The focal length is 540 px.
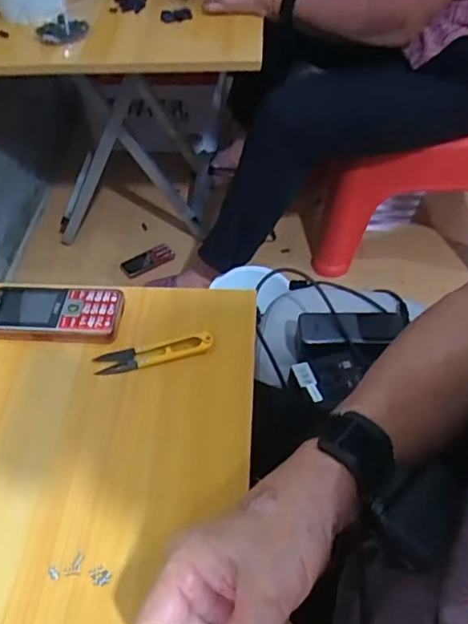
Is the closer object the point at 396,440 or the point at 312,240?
the point at 396,440

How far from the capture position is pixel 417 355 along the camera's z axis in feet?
1.172

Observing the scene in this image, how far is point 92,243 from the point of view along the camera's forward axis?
4.690 ft

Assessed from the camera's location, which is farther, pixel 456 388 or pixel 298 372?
pixel 298 372

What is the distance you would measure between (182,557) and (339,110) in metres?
0.909

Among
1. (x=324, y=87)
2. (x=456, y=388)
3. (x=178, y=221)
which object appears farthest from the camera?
(x=178, y=221)

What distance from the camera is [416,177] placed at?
1154mm

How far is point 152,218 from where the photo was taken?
1460mm

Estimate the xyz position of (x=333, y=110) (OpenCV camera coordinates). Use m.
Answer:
(0.170, -0.346, 1.016)

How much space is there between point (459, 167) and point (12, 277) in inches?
42.22

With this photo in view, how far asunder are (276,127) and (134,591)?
33.88 inches

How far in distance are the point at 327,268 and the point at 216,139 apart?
2.023ft

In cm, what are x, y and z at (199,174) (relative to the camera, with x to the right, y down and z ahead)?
(-10.0, -37.5, 155.7)

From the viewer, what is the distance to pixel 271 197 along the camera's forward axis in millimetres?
1104

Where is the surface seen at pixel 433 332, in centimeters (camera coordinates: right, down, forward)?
(13.2, 1.5, 37.3)

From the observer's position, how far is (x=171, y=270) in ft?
4.468

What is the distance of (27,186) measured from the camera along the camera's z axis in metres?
1.417

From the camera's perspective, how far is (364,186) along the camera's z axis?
1.170 m

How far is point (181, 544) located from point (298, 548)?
0.061 metres

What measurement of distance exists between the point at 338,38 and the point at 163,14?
33.3cm

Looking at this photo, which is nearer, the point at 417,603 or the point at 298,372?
the point at 417,603

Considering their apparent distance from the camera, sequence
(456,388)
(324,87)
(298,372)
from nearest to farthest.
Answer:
(456,388), (298,372), (324,87)

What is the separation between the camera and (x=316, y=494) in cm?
29.4
